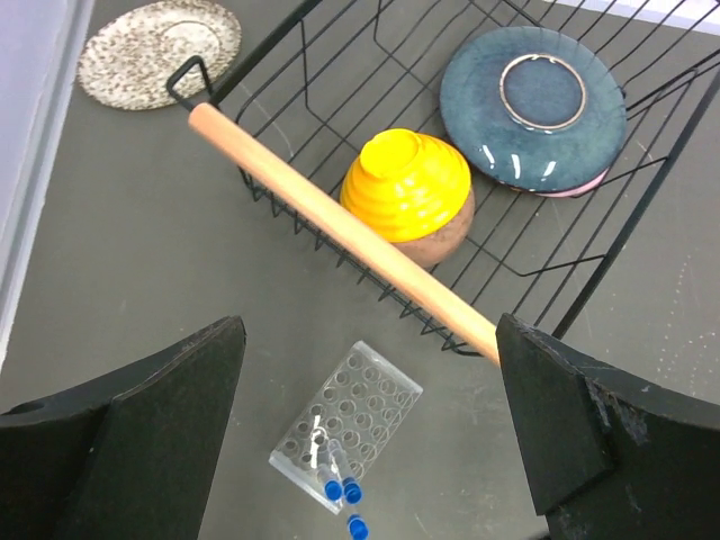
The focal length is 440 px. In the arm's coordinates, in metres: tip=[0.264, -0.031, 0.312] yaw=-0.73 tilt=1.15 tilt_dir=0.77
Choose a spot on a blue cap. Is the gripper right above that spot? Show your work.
Blue cap: at (333, 489)
Going straight down, the gripper lands at: (322, 370)
Error right in the image: about 0.006 m
Error up in the image: about -0.092 m
Image right, in the arm's axes = (cos(yaw), sin(yaw)) = (cos(-0.73), sin(-0.73)) = (0.745, -0.667)
Image up, in the arm's axes = (-sin(yaw), cos(yaw)) = (0.667, 0.745)
Move = error right * image right + error up * image up = 0.006 * (0.745, -0.667) + (-0.092) * (0.667, 0.745) = (-0.057, -0.073) m
New position = tip + move = (0.264, -0.031) + (-0.057, -0.073) = (0.207, -0.104) m
Distance to move = sqrt((-0.057)^2 + (-0.073)^2) = 0.093 m
Lined up (within 0.02 m)? 0.093 >= 0.02, so no
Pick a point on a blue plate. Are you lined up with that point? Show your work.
Blue plate: at (533, 106)
Going straight down, the gripper lands at: (322, 370)
Error right in the image: about 0.207 m
Error up in the image: about 0.268 m
Image right, in the arm's axes = (cos(yaw), sin(yaw)) = (cos(-0.73), sin(-0.73)) = (0.745, -0.667)
Image up, in the arm's axes = (-sin(yaw), cos(yaw)) = (0.667, 0.745)
Move = error right * image right + error up * image up = 0.207 * (0.745, -0.667) + 0.268 * (0.667, 0.745) = (0.333, 0.062) m
New position = tip + move = (0.264, -0.031) + (0.333, 0.062) = (0.597, 0.031) m
Distance to move = sqrt(0.333^2 + 0.062^2) = 0.339 m
Lined up (within 0.02 m)? 0.339 >= 0.02, so no
